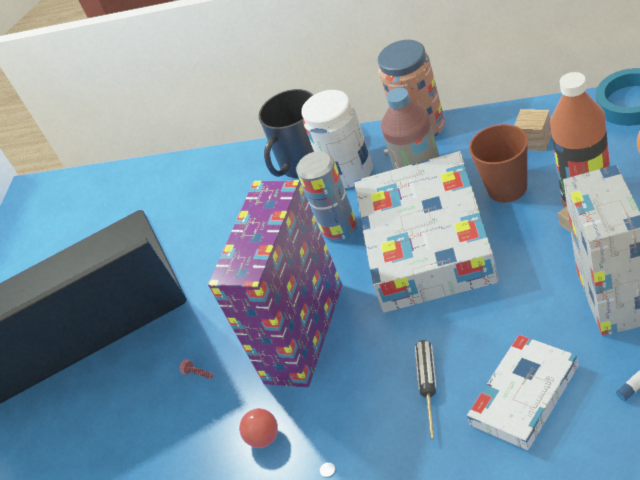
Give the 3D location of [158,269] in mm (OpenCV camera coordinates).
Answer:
(-211, 39, 1263)

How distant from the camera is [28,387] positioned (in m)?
1.361

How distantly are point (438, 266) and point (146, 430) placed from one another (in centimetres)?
43.2

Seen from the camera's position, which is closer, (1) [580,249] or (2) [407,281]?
(1) [580,249]

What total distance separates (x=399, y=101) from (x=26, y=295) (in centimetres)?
64.4

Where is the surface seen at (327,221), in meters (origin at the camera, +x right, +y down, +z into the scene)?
(0.011, -0.026, 1.357)

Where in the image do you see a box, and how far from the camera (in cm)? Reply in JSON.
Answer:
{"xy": [606, 246], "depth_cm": 104.5}

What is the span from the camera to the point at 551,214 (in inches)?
51.55

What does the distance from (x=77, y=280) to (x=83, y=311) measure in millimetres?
88

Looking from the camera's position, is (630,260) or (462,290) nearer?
(630,260)

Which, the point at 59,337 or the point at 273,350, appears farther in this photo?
the point at 59,337

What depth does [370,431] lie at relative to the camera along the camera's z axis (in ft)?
3.791

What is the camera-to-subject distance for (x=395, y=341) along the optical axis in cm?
123.7

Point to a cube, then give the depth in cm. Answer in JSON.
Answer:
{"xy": [535, 128], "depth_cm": 137.2}

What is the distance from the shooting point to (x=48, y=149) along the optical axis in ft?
10.640

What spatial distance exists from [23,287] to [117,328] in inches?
9.37

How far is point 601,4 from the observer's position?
1544 mm

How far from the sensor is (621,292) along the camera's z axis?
1101 mm

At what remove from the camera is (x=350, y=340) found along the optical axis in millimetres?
1259
